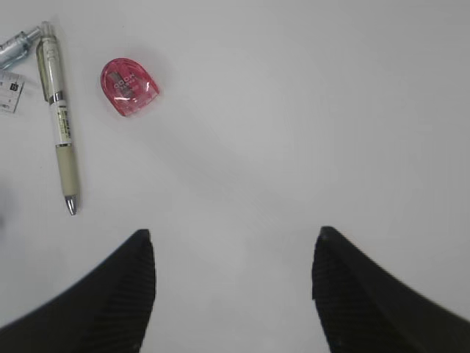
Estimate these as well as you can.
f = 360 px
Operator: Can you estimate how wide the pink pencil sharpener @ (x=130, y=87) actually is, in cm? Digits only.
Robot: 3.6
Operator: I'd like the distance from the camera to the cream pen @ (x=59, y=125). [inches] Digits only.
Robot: 10.9
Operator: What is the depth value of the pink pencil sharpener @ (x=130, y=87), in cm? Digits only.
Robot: 28.3
